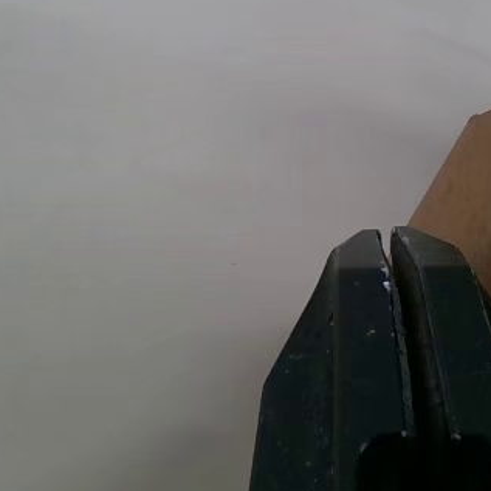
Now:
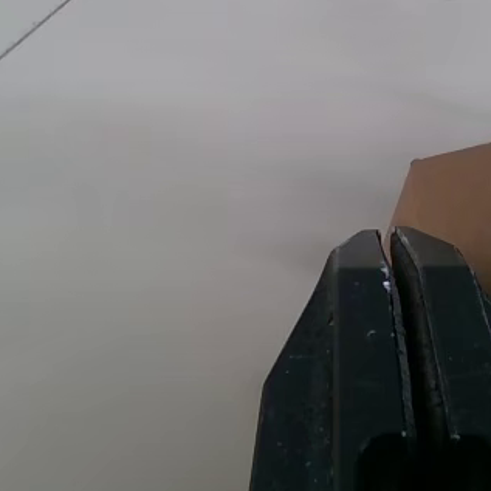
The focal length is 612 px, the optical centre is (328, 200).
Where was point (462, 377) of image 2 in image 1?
on the gripper
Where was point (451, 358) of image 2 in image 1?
on the gripper
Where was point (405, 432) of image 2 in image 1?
on the gripper
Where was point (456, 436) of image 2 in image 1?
on the gripper
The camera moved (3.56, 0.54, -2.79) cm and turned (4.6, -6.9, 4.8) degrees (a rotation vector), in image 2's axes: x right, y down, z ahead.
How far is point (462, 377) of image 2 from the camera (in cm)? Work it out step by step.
Match in image 1: it moves with the camera, so can't triangulate
Depth ~ 6.2 cm
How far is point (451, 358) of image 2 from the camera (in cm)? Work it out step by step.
Match in image 1: it moves with the camera, so can't triangulate
Depth ~ 6.3 cm
